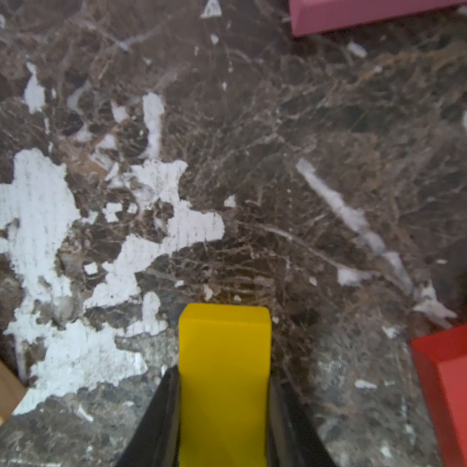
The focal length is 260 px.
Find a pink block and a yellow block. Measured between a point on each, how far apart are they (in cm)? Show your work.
Pink block: pixel (320, 21), depth ≈ 8.1 cm
Yellow block: pixel (223, 333), depth ≈ 7.9 cm
Offset across the image ≈ 9.4 cm
Depth offset = 8.1 - 7.9 = 0.2 cm
Total distance = √(offset across the image² + depth offset²) = √(9.4² + 0.2²) = 9.4 cm
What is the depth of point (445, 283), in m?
0.091
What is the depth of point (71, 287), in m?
0.104
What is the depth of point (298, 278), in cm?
9.6
